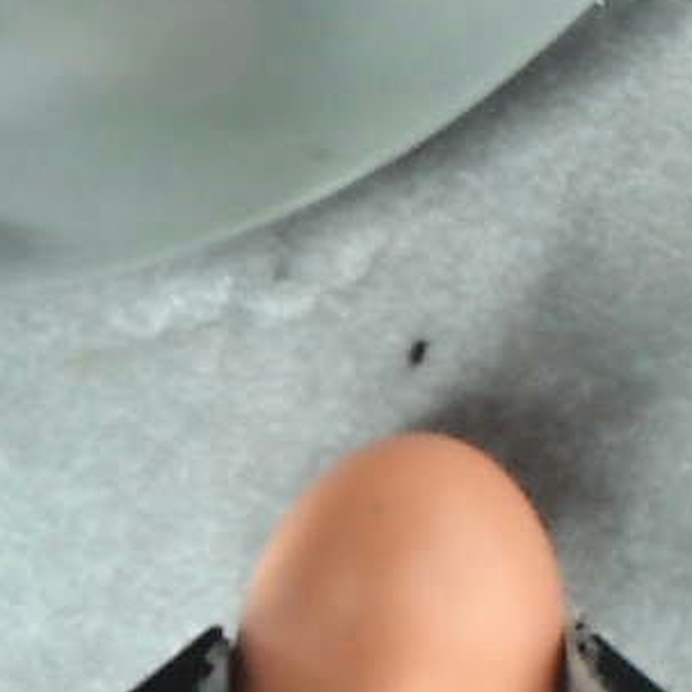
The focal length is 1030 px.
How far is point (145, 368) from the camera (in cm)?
15.9
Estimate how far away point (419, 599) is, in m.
0.113
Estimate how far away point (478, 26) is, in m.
0.107
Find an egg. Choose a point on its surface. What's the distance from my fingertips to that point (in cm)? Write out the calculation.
Where the fingertips would meet: at (410, 654), depth ≈ 13.4 cm
Egg: at (405, 606), depth ≈ 11.3 cm
Ahead = object depth − fingertip depth = 11.3 − 13.4 = -2.1 cm
Right of the fingertips ≈ 0.0 cm
Down from the fingertips ≈ -0.9 cm
Distance = √(ahead² + right² + down²) = √((-2.1)² + 0.0² + (-0.9)²) = 2.3 cm
